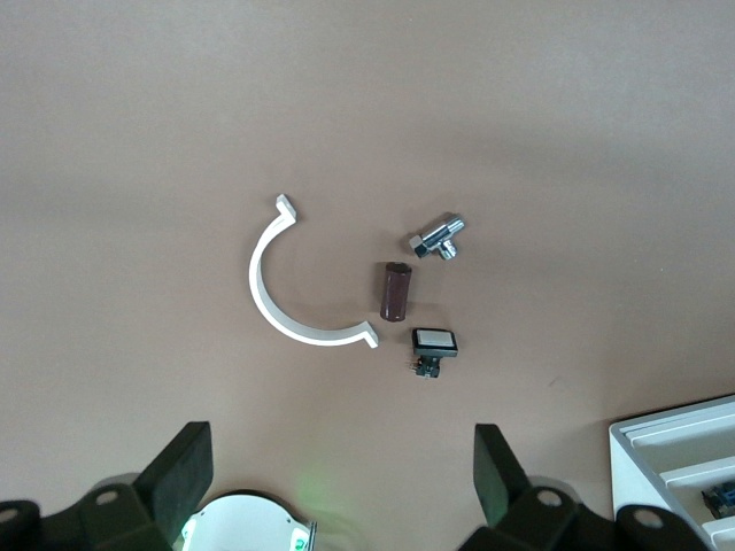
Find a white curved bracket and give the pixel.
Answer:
(257, 285)

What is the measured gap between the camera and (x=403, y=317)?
0.50 m

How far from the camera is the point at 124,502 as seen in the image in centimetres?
10.7

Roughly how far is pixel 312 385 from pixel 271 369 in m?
0.06

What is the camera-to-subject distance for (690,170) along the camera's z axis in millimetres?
462

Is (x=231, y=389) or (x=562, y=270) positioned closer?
(x=562, y=270)

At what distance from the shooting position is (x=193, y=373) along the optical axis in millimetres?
549

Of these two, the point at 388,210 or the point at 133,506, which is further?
the point at 388,210

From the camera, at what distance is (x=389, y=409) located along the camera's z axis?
0.58 meters

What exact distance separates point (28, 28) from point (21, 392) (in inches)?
16.50

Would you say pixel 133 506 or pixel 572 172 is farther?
pixel 572 172

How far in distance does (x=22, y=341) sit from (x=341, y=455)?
0.42 m

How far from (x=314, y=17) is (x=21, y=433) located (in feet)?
2.05

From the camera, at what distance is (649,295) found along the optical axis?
0.53 meters

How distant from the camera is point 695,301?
0.53m

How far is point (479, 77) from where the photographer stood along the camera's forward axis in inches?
16.44

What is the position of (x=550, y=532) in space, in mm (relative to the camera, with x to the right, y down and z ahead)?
(38, 54, 94)

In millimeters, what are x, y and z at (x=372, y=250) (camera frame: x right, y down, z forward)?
(2, -32, 488)
